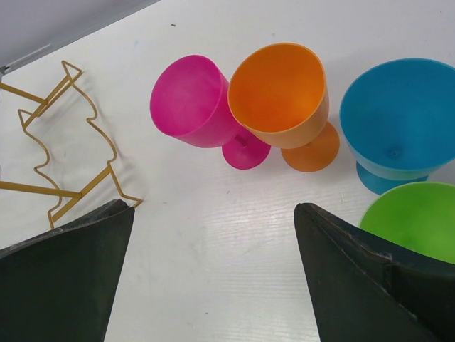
**If a sheet were pulled sideways across the picture so it covered the pink goblet seen at (191,115) before the orange goblet seen at (276,90), which side would it come from, right or left? Answer in JSON.**
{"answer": "left"}

**Which is horizontally closer to the image's right edge, the orange goblet seen at (276,90) or the pink goblet seen at (191,115)? Answer in JSON.**
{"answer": "the orange goblet"}

